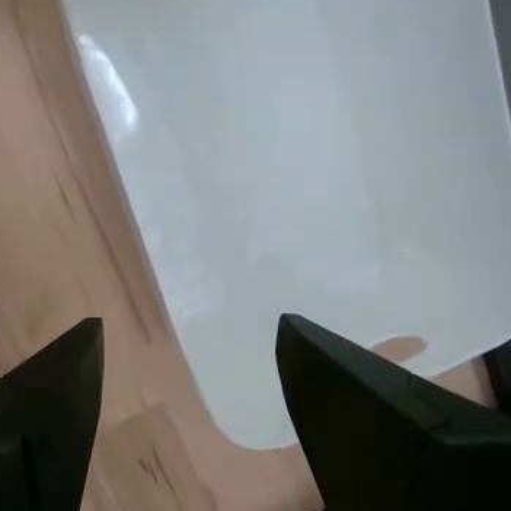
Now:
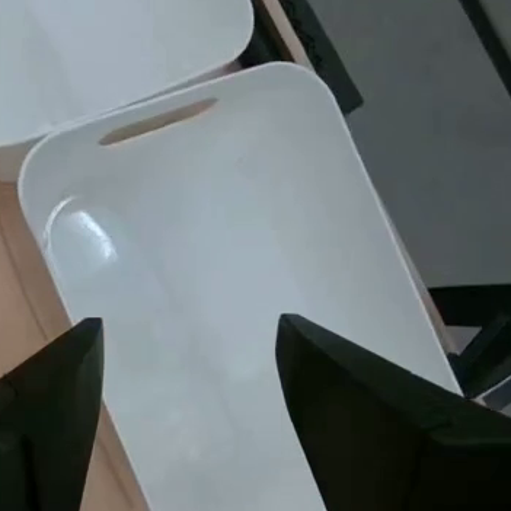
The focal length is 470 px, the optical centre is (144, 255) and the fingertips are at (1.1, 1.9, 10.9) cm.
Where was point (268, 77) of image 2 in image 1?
out of view
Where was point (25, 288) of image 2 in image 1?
[47, 99]
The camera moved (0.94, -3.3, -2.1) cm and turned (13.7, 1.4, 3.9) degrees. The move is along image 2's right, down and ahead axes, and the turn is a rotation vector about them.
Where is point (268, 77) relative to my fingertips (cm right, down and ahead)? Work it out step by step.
In image 1: out of view, so can't triangulate
Depth: about 20.8 cm
Right of the camera = (x - centre x) * depth / focal length = (268 - 144) * 20.8 / 470 = 5.5 cm
Down from the camera = (y - centre y) * depth / focal length = (77 - 255) * 20.8 / 470 = -7.9 cm
Offset = (right, down, depth) - fingertips = (5.5, -7.9, 20.8) - (1.1, 1.9, 10.9) = (4.4, -9.8, 9.9) cm
Would closing now pinch that exact spot? no
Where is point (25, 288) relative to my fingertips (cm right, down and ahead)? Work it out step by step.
In image 1: (47, 99)
Lens distortion: small
Corrected for the turn = (47, 99) rotated by (-13.7, -1.4, -3.9) degrees = (33, 223)
Parallax in y = 223 - 288 = -65 px
Pixels from centre = 223 - 255 = -32 px
Depth = (focal length * move down - pixels from centre * move ahead) / parallax = (470 * (-3.3) - (-32) * (-2.1)) / (-65) = (-1551 - 67.2) / (-65) = -1618.2 / (-65) = 24.9 cm
Right of the camera = (x - centre x) * depth / focal length = (25 - 144) * 24.9 / 470 = -6.3 cm
Down from the camera = (y - centre y) * depth / focal length = (288 - 255) * 24.9 / 470 = 1.7 cm
Offset = (right, down, depth) - fingertips = (-6.3, 1.7, 24.9) - (1.1, 1.9, 10.9) = (-7.4, -0.2, 14.0) cm
Would closing now pinch that exact spot? no
